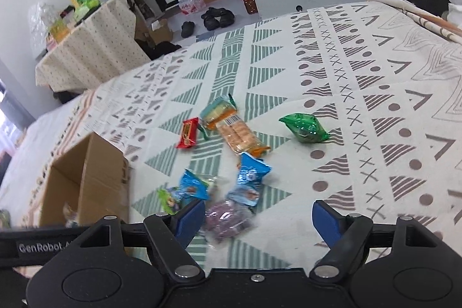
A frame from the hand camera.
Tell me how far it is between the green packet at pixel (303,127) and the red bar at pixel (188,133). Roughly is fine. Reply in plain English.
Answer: Around 19 centimeters, point to point.
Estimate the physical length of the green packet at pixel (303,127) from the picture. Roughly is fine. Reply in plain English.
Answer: I'd put the green packet at pixel (303,127) at 5 centimeters.
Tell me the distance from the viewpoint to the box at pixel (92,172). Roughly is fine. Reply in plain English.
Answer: Around 28 centimeters.
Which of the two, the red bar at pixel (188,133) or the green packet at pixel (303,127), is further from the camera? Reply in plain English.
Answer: The red bar sits farther back.
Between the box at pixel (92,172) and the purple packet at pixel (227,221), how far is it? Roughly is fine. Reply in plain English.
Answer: Somewhere around 21 centimeters.
